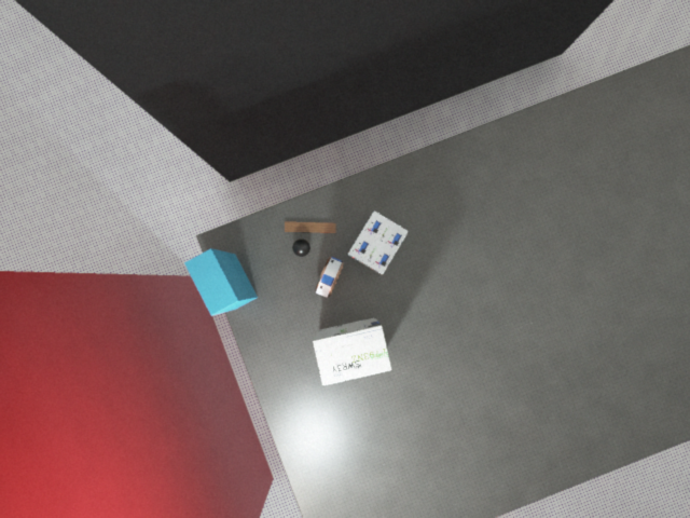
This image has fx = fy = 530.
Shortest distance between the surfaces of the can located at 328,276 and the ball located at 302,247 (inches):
1.8 inches
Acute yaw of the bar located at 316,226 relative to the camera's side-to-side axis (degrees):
2°
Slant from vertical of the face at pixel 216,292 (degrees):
90°
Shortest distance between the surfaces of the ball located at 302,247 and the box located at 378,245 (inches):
3.3 inches
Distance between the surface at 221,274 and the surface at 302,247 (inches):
9.1 inches
